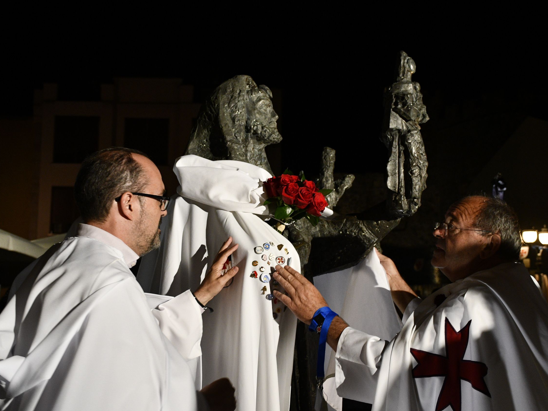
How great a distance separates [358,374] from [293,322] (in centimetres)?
41

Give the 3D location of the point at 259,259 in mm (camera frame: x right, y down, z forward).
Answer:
(-68, 260, 2757)

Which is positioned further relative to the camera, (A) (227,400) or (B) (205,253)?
(B) (205,253)

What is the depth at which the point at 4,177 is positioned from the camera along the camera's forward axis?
23537 mm

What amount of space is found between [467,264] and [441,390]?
753mm

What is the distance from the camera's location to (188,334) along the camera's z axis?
232 cm

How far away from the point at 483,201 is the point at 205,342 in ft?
5.21

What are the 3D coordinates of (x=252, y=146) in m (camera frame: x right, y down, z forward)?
(-0.12, -0.32, 3.12)

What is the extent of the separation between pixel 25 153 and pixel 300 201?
2365cm

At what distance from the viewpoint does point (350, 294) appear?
3.39 metres

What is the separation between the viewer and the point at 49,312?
1.63 meters

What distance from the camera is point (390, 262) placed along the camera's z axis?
11.6 feet

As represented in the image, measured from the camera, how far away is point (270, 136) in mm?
3146

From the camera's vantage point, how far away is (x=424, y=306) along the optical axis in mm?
2914

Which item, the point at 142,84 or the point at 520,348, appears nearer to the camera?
the point at 520,348

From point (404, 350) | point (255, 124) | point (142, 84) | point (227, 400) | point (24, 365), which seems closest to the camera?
point (24, 365)

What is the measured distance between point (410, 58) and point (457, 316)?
138cm

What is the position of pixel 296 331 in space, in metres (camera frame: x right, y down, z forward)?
(0.13, 0.71, 3.24)

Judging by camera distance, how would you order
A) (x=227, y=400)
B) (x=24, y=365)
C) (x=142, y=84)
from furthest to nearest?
(x=142, y=84) → (x=227, y=400) → (x=24, y=365)

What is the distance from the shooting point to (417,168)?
306 centimetres

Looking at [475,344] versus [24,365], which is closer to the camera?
[24,365]

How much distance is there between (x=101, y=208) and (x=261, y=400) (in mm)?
1275

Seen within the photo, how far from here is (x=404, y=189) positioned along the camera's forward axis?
310cm
